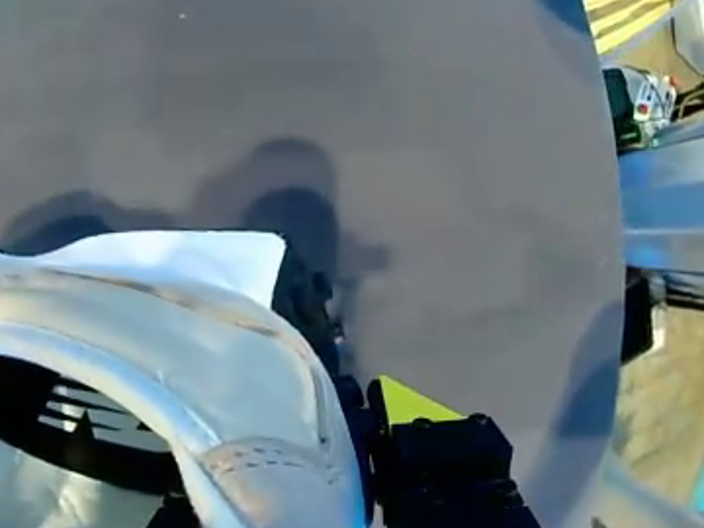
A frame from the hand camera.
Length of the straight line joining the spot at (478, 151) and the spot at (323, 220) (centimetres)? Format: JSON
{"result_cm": 13.9}
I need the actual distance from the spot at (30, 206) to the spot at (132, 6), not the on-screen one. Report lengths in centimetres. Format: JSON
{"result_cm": 18.9}
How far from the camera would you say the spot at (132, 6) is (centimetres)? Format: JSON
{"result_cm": 26.3}
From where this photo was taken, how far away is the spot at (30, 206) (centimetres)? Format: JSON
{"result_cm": 26.3}
